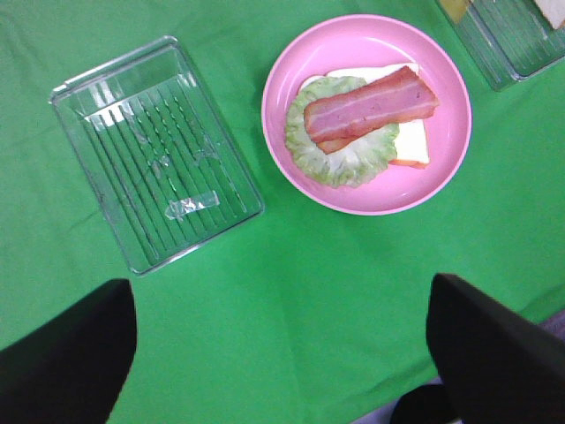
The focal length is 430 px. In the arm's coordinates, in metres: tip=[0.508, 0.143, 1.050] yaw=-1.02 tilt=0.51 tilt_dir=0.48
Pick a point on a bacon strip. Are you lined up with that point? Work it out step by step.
Bacon strip: at (399, 97)
Where the gripper would land: (262, 268)
Offset right in the picture ≈ 0.133 m
Offset up in the picture ≈ 0.171 m
Picture right, in the arm's axes = (cos(yaw), sin(yaw)) = (cos(-1.02), sin(-1.02)) = (0.523, -0.852)
Picture up, in the arm's axes = (-sin(yaw), cos(yaw)) = (0.852, 0.523)
Move = offset right × picture right + offset up × picture up = 0.133 × (0.523, -0.852) + 0.171 × (0.852, 0.523) = (0.215, -0.024) m
Target = tip + move = (0.508, 0.143) + (0.215, -0.024) = (0.723, 0.119) m
Distance to move = √(0.215² + (-0.024)²) = 0.216 m
Lined up (within 0.02 m)? 0.216 ≥ 0.02, so no
